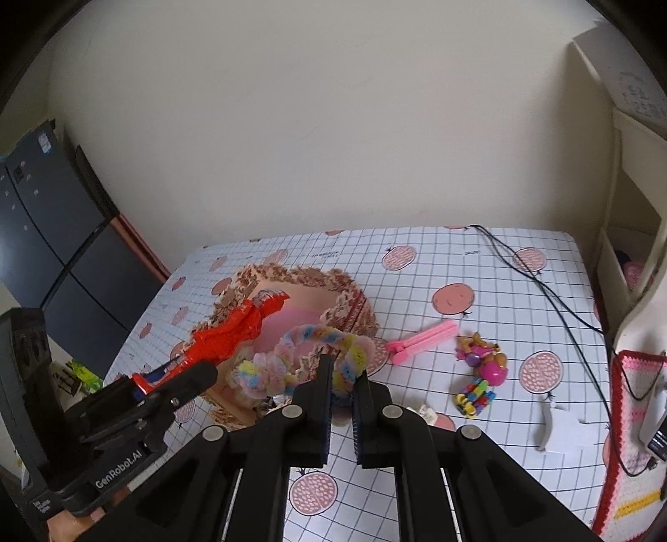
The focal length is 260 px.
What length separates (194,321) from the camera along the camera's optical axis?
60.4 cm

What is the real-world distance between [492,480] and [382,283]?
16.44 inches

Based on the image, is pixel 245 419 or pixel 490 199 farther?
pixel 490 199

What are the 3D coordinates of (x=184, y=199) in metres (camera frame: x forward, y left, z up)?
(0.825, 0.603, 0.373)

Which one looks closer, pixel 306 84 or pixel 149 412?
pixel 149 412

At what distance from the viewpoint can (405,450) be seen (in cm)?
6.2

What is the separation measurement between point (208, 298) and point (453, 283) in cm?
60.7

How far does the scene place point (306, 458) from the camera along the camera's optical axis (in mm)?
68

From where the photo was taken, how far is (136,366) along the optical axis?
57.7 centimetres

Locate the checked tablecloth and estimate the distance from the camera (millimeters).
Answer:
(459, 259), 429 millimeters

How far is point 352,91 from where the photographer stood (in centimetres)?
37.2

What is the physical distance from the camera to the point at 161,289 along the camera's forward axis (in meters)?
0.849

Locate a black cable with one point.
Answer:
[544,290]

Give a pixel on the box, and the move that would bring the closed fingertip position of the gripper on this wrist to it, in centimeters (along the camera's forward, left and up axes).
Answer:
(350, 304), offset (19.1, -1.5, 2.3)

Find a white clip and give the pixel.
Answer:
(563, 431)

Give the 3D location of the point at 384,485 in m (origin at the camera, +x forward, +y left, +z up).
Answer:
(0.239, -0.056, -0.227)

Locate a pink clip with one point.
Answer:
[421,340]

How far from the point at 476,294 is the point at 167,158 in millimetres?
1021

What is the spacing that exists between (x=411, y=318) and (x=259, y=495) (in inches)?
14.47

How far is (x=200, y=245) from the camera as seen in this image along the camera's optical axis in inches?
41.27

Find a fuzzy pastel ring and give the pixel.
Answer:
(317, 355)

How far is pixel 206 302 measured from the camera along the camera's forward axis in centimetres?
63.9

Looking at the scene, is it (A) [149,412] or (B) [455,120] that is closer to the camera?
(A) [149,412]
